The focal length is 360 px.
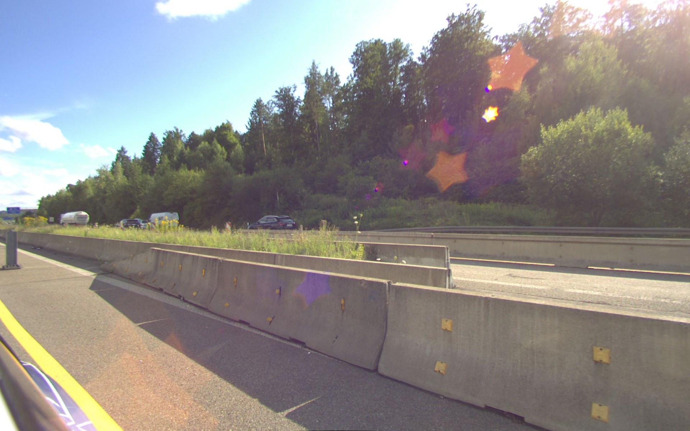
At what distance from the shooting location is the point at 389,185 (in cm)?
4241

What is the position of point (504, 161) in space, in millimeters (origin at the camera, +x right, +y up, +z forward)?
(17989, 5621, 39157)

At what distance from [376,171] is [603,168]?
2594 cm

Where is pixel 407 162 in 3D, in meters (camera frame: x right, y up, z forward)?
(10.01, 7.38, 53.03)

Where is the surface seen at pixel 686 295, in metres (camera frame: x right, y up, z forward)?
(5.58, -1.27, 5.77)

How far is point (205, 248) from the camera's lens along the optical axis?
341 inches

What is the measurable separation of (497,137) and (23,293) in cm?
4725

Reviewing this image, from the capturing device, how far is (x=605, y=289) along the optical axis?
635 centimetres

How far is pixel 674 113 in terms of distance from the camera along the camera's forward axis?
33.0 m

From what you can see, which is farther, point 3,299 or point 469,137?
point 469,137

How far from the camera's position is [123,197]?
255 feet

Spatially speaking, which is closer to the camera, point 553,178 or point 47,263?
point 47,263

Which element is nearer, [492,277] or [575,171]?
[492,277]

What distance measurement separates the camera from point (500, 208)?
29.6 m

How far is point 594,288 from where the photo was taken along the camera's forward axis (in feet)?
21.2

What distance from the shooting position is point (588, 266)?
915 centimetres

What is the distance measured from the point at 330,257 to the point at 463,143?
4711 centimetres

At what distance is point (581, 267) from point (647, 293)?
10.9 ft

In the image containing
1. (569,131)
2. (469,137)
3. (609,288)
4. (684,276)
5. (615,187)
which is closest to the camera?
(609,288)

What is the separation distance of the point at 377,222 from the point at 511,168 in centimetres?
1579

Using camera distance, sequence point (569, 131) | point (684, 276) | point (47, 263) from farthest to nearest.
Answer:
point (569, 131)
point (47, 263)
point (684, 276)

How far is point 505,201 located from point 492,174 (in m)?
3.27

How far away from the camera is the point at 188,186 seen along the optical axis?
57.9 metres
